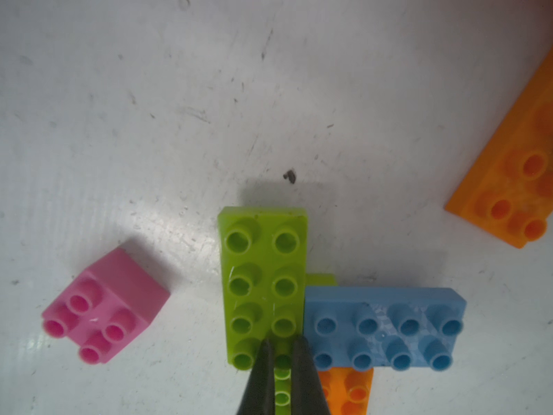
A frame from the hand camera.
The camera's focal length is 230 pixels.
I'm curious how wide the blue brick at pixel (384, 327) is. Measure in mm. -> 31 mm
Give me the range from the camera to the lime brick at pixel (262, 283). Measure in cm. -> 8.2 cm
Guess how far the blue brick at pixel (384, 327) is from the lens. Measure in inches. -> 3.5 in
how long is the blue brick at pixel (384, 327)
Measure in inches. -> 2.4 in
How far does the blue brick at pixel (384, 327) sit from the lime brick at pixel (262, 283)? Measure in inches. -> 2.0 in
